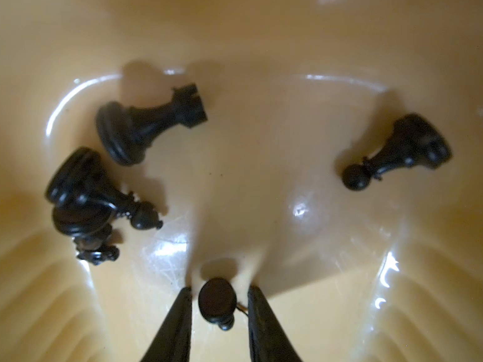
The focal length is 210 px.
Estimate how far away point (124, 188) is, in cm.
7.9
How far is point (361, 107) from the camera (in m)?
0.063
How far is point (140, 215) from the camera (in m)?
0.078
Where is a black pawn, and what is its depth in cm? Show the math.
Pixel: (217, 299)
Opposite edges: (198, 304), (236, 304)
Span in pixels = 236 - 198 = 38 px
Actual span ~ 1.6 cm
Distance from the camera = focal length * actual span / span in pixels = 210 * 1.6 / 38 = 8.8 cm
